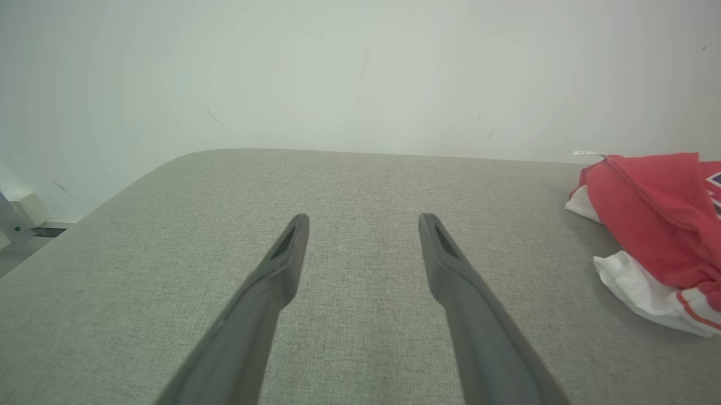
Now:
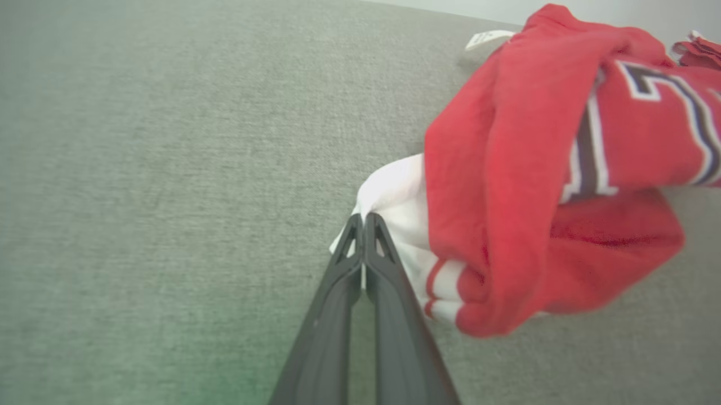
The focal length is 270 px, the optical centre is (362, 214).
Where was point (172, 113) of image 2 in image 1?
[324, 278]
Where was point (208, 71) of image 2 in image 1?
[340, 243]
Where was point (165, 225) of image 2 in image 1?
[331, 366]
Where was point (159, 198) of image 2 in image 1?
[325, 345]
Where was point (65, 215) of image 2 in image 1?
[270, 354]
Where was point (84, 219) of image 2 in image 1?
[282, 358]
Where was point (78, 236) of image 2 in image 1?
[279, 370]
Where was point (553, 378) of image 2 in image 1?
out of view
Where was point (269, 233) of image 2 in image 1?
[396, 375]
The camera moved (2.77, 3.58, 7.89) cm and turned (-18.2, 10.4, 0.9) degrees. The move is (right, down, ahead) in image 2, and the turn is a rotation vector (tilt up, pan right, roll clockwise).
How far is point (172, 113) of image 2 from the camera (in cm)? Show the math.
Same point in image 1: (324, 278)
Lens distortion: small
With the camera's turn undone = (324, 278) rotated by (18.2, -10.4, -0.9) degrees = (274, 193)
Disparity in x = 274 − 172 = 102 px
Pixels from centre = 274 − 362 = -88 px
Depth = (focal length × move right − pixels from centre × move ahead) ÷ disparity = (270 × 2.77 − (-88) × 7.89) ÷ 102 = (747.9 − (-694.32)) ÷ 102 = 1442.22 ÷ 102 = 14.1 cm
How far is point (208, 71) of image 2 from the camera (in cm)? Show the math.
Same point in image 1: (340, 243)
Lens distortion: small
With the camera's turn undone = (340, 243) rotated by (18.2, -10.4, -0.9) degrees = (288, 156)
Disparity in y = 156 − 71 = 85 px
Pixels from centre = 156 − 214 = -58 px
Depth = (focal length × move down − pixels from centre × move ahead) ÷ disparity = (270 × 3.58 − (-58) × 7.89) ÷ 85 = (966.6 − (-457.62)) ÷ 85 = 1424.22 ÷ 85 = 16.8 cm
